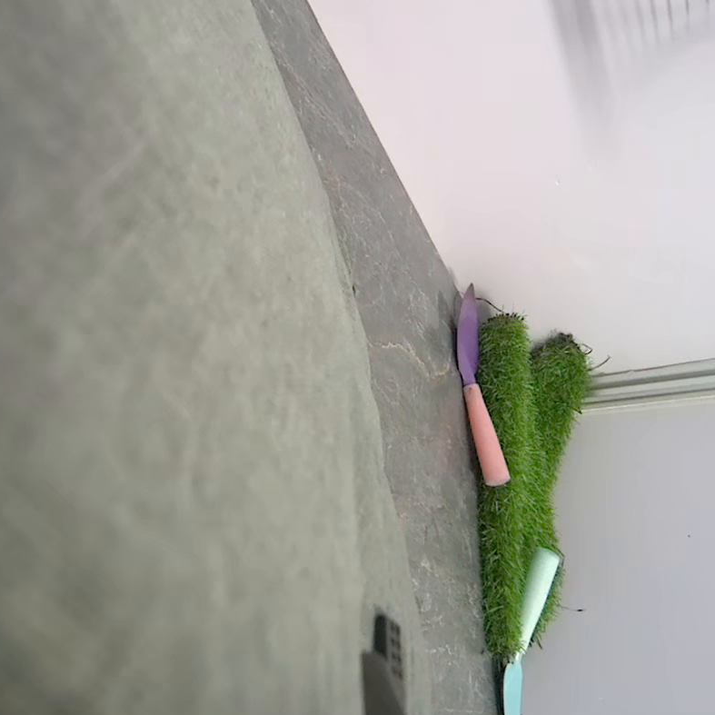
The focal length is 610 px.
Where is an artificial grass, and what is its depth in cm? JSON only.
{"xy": [511, 512], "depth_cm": 63.6}
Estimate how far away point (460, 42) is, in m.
0.512
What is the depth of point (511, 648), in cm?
60.9
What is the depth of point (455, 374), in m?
0.661
